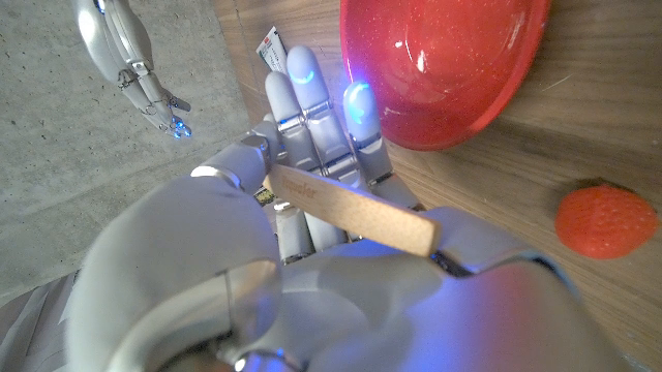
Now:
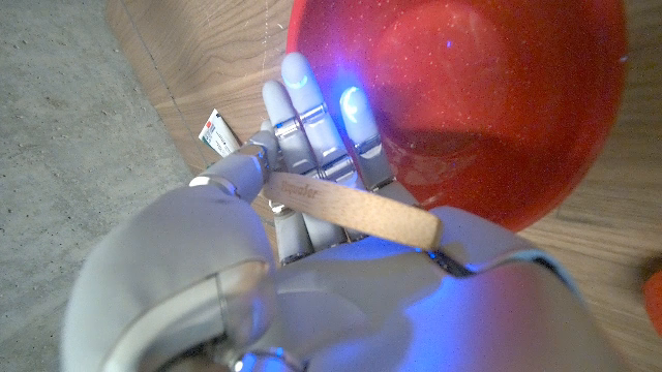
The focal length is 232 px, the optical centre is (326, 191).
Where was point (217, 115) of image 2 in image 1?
[275, 32]
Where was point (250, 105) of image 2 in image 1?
[306, 26]
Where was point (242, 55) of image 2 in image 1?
out of view
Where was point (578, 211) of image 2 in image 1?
[538, 144]
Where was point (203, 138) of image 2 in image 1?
[259, 53]
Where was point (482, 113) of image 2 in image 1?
[487, 50]
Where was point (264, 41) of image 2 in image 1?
out of view
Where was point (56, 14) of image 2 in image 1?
out of view
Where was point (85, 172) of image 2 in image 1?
[157, 67]
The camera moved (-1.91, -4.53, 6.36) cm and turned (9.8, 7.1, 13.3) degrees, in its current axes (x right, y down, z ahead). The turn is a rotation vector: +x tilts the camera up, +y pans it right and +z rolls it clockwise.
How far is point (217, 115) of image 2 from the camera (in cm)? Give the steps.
In image 1: (275, 32)
Lens distortion: small, but non-square pixels can throw off triangulation
Estimated depth ≈ 41.0 cm
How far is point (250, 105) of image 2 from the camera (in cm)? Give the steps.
In image 1: (306, 26)
Lens distortion: small, but non-square pixels can throw off triangulation
Estimated depth ≈ 32.9 cm
